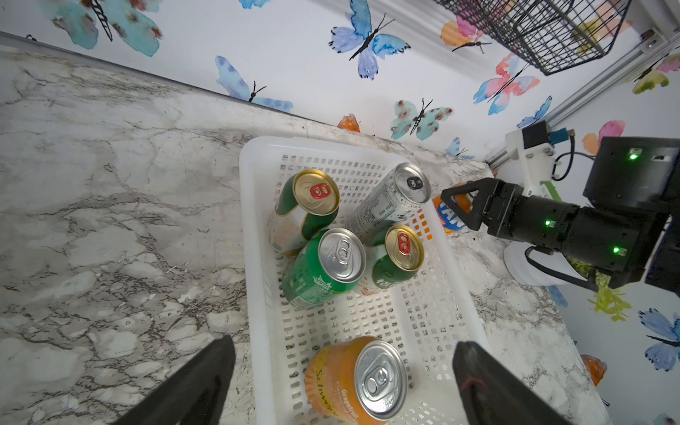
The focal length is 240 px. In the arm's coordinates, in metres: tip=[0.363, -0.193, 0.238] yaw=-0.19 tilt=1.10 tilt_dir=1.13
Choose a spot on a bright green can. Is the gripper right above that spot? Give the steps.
Bright green can: at (324, 273)
Spot straight below the gripper: (276, 365)
Gap right in the image: about 0.031 m
Gap up in the image: about 0.069 m
Image right, in the arm's axes = (cos(yaw), sin(yaw)) = (cos(-0.19), sin(-0.19)) = (0.982, -0.189)
Image up, in the arm's axes = (-sin(yaw), cos(yaw)) = (0.189, 0.982)
Move = gap right * image right + gap up * image up = 0.031 * (0.982, -0.189) + 0.069 * (0.189, 0.982) = (0.043, 0.062) m
New position = tip + move = (0.363, -0.193) + (0.043, 0.062) = (0.406, -0.131) m
Length of the move = sqrt(0.043^2 + 0.062^2) = 0.075 m
Lined up (within 0.02 m)? 0.075 >= 0.02, so no
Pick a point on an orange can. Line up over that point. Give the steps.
Orange can: at (355, 377)
Spot straight below the gripper: (276, 365)
Gap right in the image: about 0.062 m
Gap up in the image: about -0.008 m
Image right, in the arm's axes = (cos(yaw), sin(yaw)) = (cos(-0.19), sin(-0.19)) = (0.982, -0.189)
Image up, in the arm's axes = (-sin(yaw), cos(yaw)) = (0.189, 0.982)
Move = gap right * image right + gap up * image up = 0.062 * (0.982, -0.189) + (-0.008) * (0.189, 0.982) = (0.059, -0.020) m
New position = tip + move = (0.363, -0.193) + (0.059, -0.020) = (0.422, -0.213) m
Length of the move = sqrt(0.059^2 + (-0.020)^2) = 0.062 m
Lined up to begin with (within 0.02 m)? 0.062 >= 0.02, so no
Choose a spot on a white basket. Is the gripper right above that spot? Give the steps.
White basket: at (421, 316)
Spot straight below the gripper: (276, 365)
Gap right in the image: about 0.217 m
Gap up in the image: about 0.064 m
Image right, in the arm's axes = (cos(yaw), sin(yaw)) = (cos(-0.19), sin(-0.19)) = (0.982, -0.189)
Image up, in the arm's axes = (-sin(yaw), cos(yaw)) = (0.189, 0.982)
Move = gap right * image right + gap up * image up = 0.217 * (0.982, -0.189) + 0.064 * (0.189, 0.982) = (0.225, 0.022) m
New position = tip + move = (0.363, -0.193) + (0.225, 0.022) = (0.588, -0.171) m
Length of the move = sqrt(0.225^2 + 0.022^2) = 0.226 m
Lined up (within 0.02 m)? 0.226 >= 0.02, so no
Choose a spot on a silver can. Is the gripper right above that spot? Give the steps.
Silver can: at (400, 195)
Spot straight below the gripper: (276, 365)
Gap right in the image: about 0.105 m
Gap up in the image: about 0.155 m
Image right, in the arm's axes = (cos(yaw), sin(yaw)) = (cos(-0.19), sin(-0.19)) = (0.982, -0.189)
Image up, in the arm's axes = (-sin(yaw), cos(yaw)) = (0.189, 0.982)
Move = gap right * image right + gap up * image up = 0.105 * (0.982, -0.189) + 0.155 * (0.189, 0.982) = (0.132, 0.132) m
New position = tip + move = (0.363, -0.193) + (0.132, 0.132) = (0.495, -0.061) m
Length of the move = sqrt(0.132^2 + 0.132^2) = 0.187 m
Lined up (within 0.02 m)? 0.187 >= 0.02, so no
